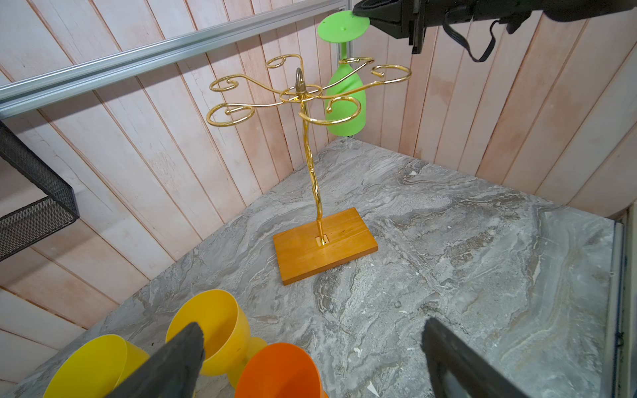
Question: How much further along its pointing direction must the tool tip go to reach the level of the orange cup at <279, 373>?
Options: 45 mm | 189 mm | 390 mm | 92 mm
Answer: 92 mm

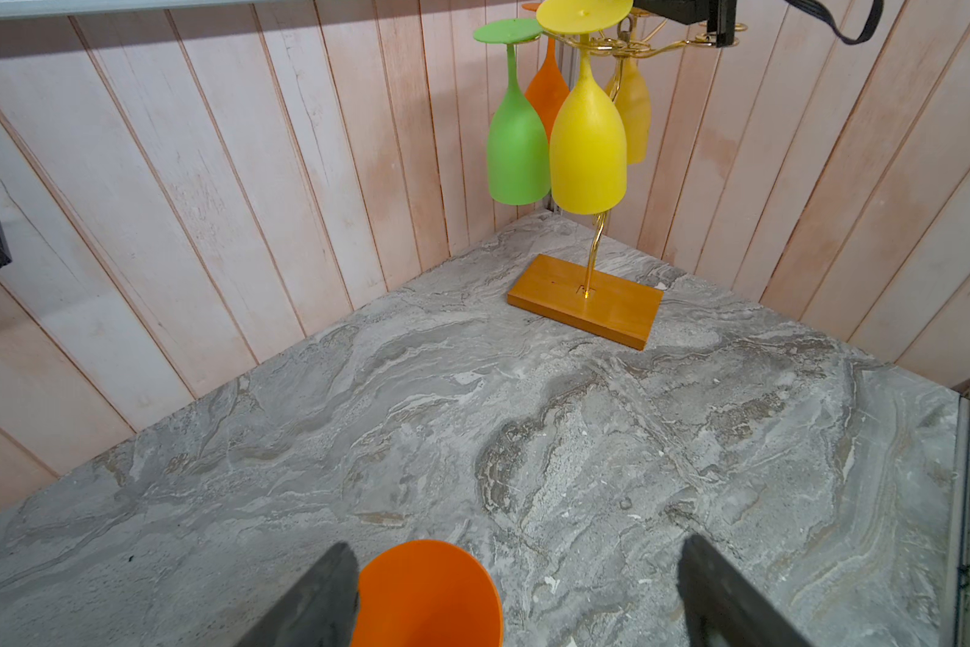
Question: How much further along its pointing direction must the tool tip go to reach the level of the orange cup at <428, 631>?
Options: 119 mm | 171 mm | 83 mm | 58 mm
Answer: 83 mm

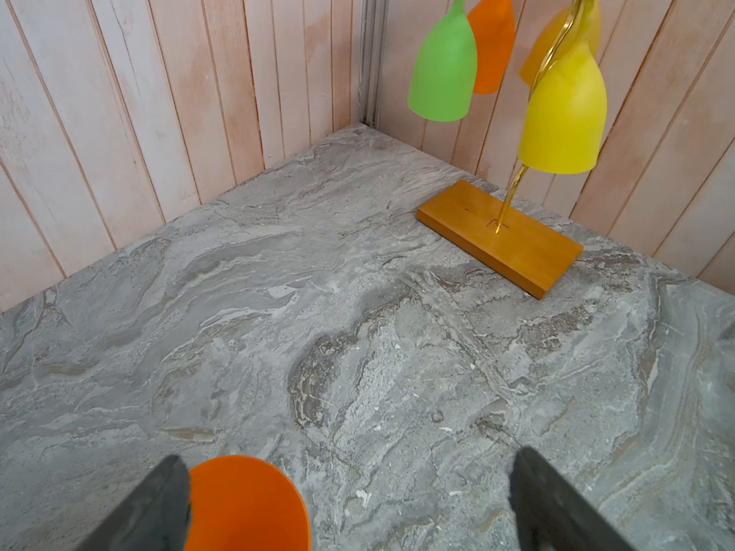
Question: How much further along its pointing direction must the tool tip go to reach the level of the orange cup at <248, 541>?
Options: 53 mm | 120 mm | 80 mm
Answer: 80 mm

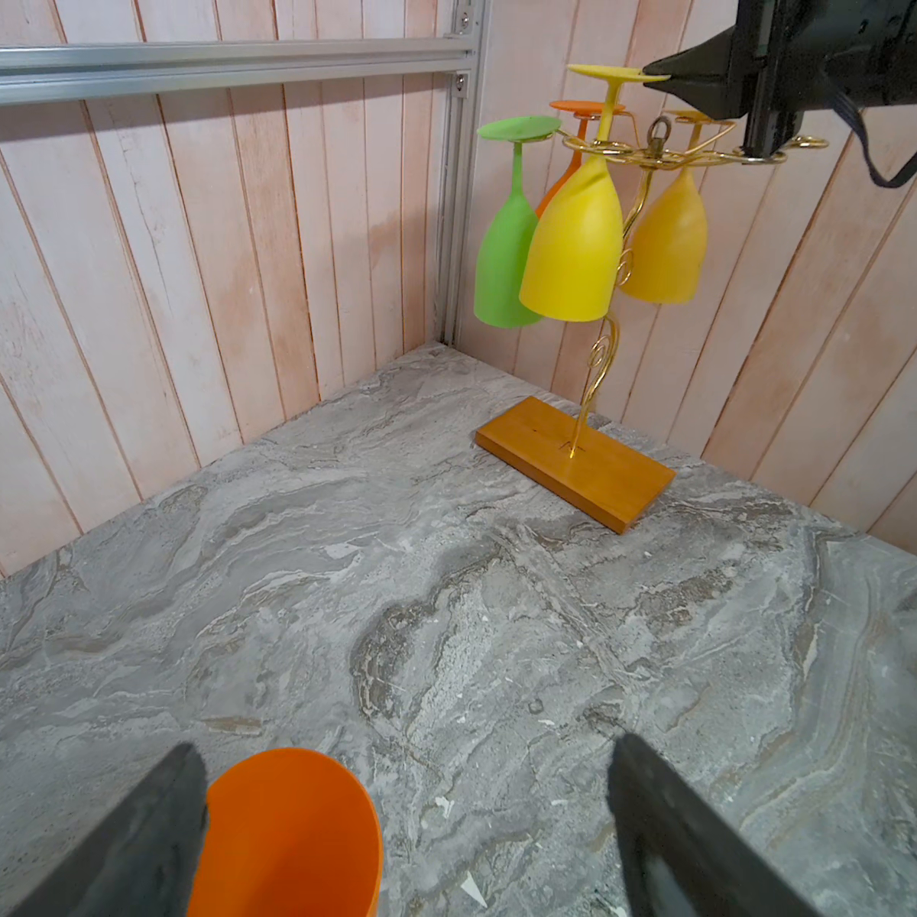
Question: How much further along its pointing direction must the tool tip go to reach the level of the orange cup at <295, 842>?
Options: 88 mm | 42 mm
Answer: 88 mm

